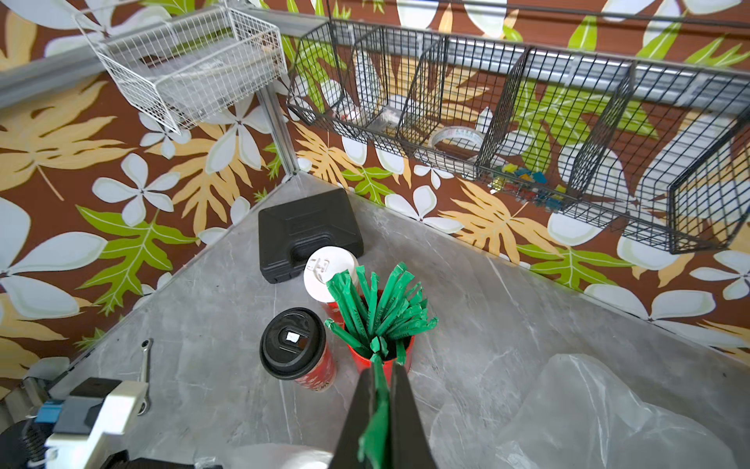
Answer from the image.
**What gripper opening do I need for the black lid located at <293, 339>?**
roughly 8 centimeters

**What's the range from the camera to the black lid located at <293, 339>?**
roughly 35 centimeters

